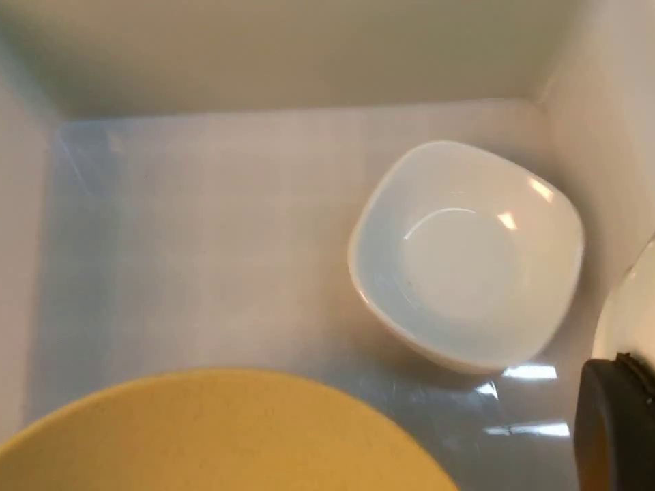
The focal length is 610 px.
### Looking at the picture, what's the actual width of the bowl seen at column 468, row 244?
12.7 centimeters

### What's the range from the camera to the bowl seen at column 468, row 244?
37.2 centimeters

